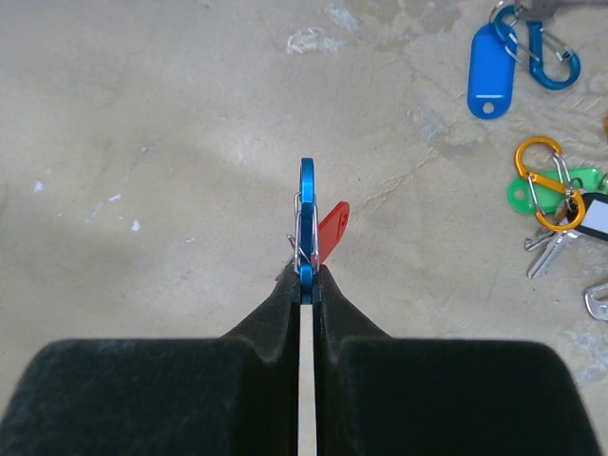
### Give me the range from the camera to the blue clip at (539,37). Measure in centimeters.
I'd say 18.6cm.

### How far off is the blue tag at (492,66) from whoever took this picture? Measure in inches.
About 7.6in from the camera.

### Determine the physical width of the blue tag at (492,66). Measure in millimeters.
Looks like 22mm.

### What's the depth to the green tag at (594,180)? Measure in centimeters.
Depth: 19.2cm.

